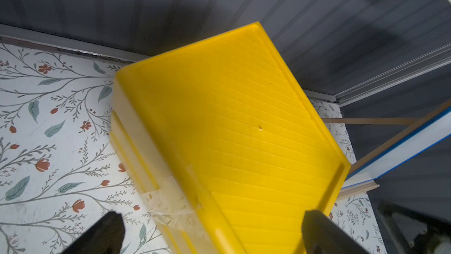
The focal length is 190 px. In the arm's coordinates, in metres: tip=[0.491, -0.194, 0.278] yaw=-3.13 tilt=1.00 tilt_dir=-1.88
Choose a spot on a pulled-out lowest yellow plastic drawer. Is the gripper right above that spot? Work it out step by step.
Pulled-out lowest yellow plastic drawer: pixel (229, 151)
Going straight down, the gripper lands at: (138, 215)
Offset right in the picture ≈ 0.035 m
Offset up in the picture ≈ 0.046 m
Picture right, in the arm's axes = (cos(yaw), sin(yaw)) = (cos(-3.13), sin(-3.13)) = (-1.000, -0.012)
Picture up, in the arm's axes = (-sin(yaw), cos(yaw)) = (0.012, -1.000)
Move = offset right × picture right + offset up × picture up = 0.035 × (-1.000, -0.012) + 0.046 × (0.012, -1.000) = (-0.034, -0.046) m
Target = tip + move = (0.491, -0.194) + (-0.034, -0.046) = (0.457, -0.240) m
Length of the move = √((-0.034)² + (-0.046)²) = 0.057 m
Lined up (within 0.02 m)? 0.057 ≥ 0.02, so no
